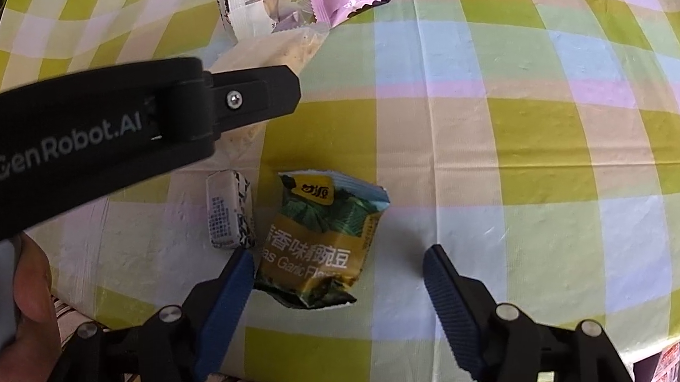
Tell me whether the garlic pea bag at (324, 241) needs to go down or up in the image to reach the cracker packet.
(A) up (B) down
A
If the robot picked up the small white sweet and carried it over to the cracker packet, would it move up or down in the image?
(A) up (B) down
A
For grasp planning: is the width of the garlic pea bag at (324, 241) less than 0.052m?
(A) No (B) Yes
B
Would the small white sweet have to shift to the right or to the left to be centred horizontally in the shot?
(A) left (B) right
B
